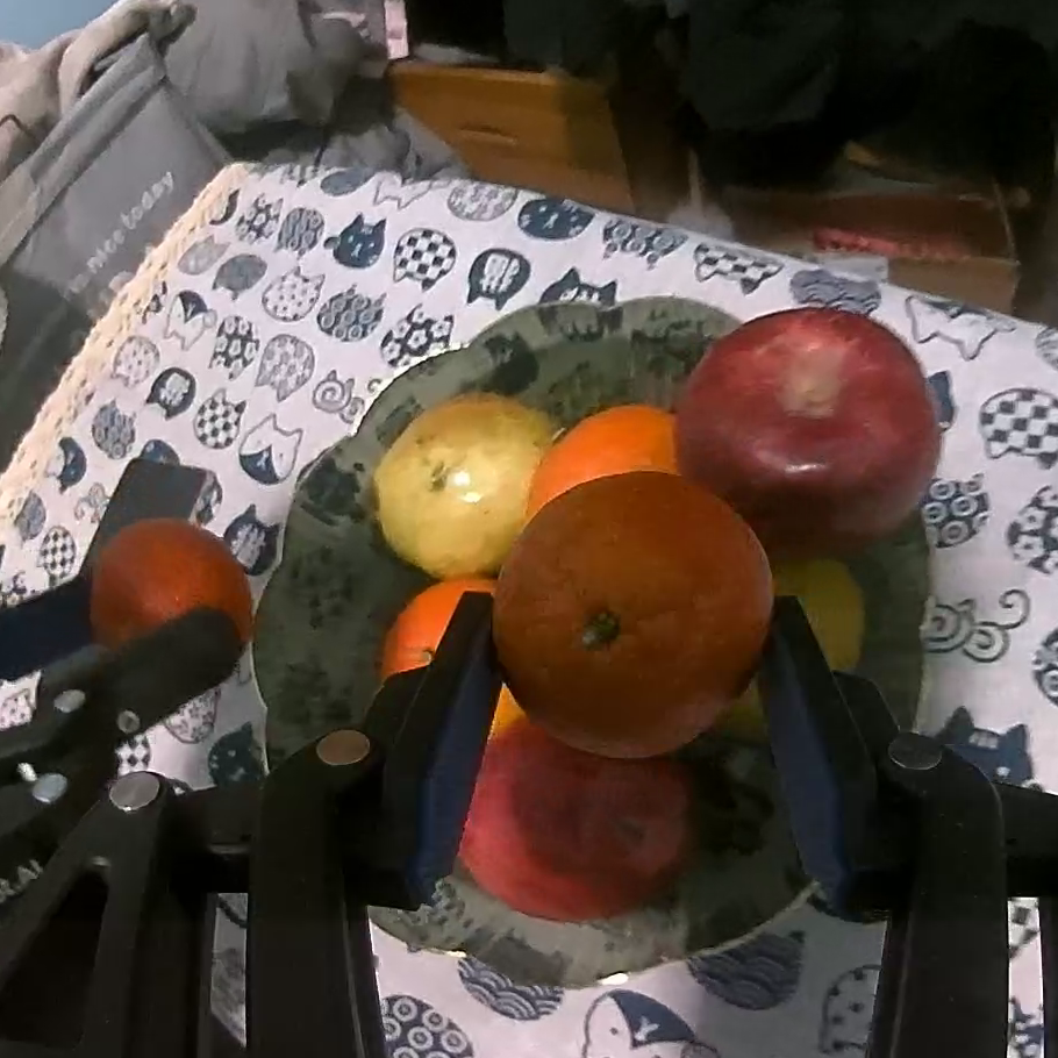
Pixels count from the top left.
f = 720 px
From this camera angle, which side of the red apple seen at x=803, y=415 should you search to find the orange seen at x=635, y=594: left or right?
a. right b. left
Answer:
b. left
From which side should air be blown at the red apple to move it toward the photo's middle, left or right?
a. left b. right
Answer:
b. right
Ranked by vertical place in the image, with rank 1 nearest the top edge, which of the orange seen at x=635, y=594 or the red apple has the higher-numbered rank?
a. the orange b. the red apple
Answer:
a. the orange
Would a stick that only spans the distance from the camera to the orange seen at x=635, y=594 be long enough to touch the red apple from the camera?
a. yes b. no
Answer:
b. no
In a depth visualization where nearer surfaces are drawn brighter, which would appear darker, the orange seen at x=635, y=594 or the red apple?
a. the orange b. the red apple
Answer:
b. the red apple
